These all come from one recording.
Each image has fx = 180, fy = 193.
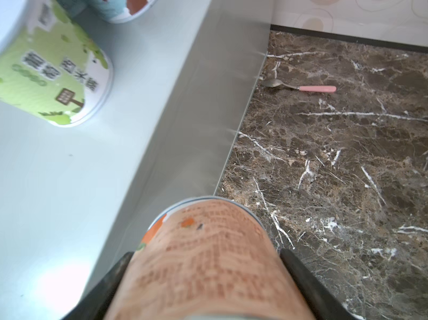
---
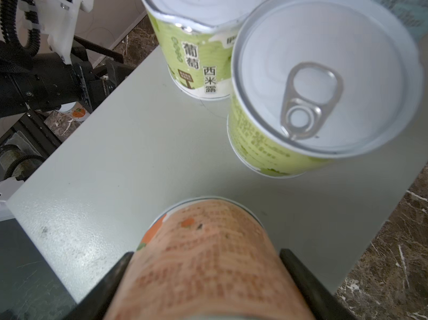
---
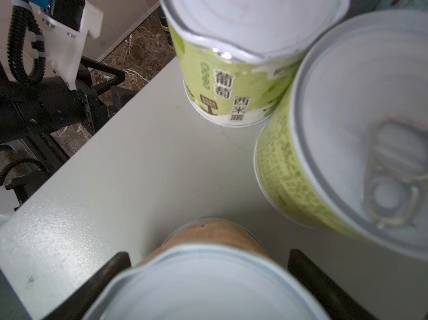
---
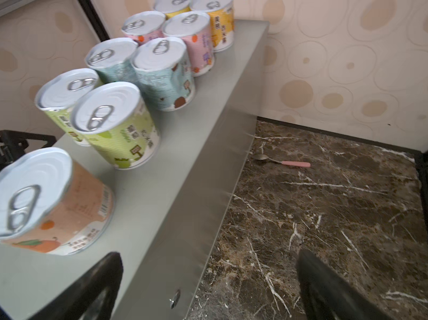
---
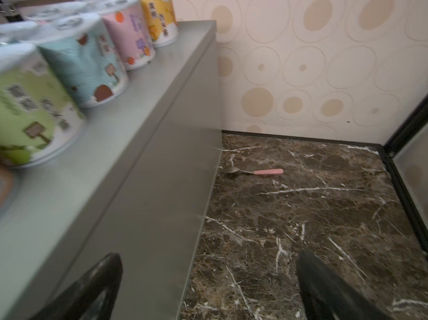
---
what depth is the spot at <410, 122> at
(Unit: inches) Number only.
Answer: 20.6
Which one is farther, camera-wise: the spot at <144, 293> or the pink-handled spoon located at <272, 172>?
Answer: pink-handled spoon located at <272, 172>
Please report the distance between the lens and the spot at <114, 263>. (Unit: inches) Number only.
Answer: 3.4
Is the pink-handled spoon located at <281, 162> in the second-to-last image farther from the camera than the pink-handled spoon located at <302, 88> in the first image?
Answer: yes
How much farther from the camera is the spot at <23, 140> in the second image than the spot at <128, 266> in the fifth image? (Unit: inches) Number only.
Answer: 13.7
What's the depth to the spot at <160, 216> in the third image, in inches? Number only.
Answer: 4.4
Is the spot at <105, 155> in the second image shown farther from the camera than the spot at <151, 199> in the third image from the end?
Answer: yes
